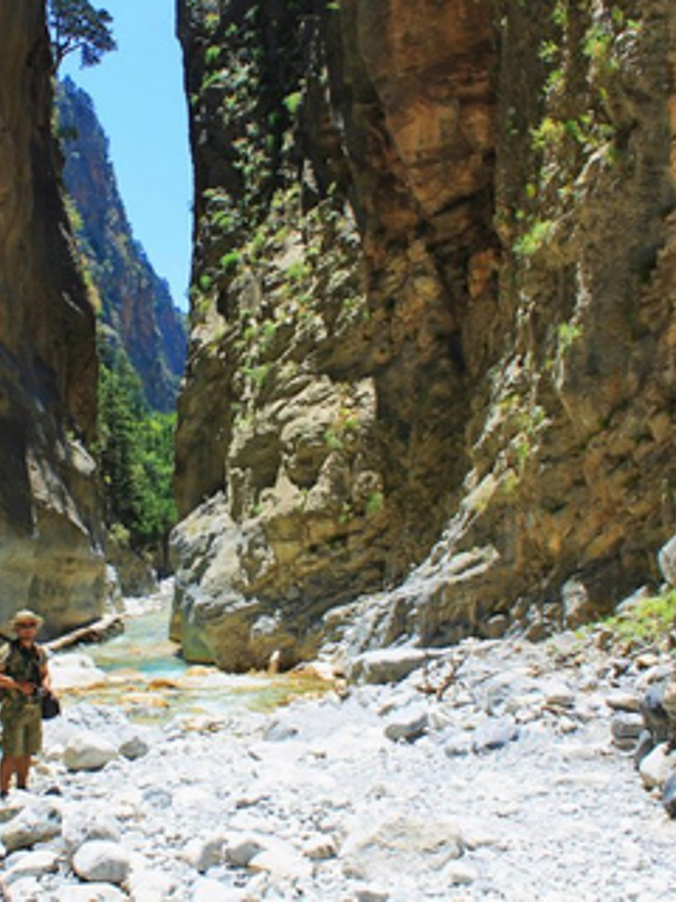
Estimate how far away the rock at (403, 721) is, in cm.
756.6
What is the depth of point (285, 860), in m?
4.590
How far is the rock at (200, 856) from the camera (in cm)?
478.1
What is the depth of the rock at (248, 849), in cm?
473.8
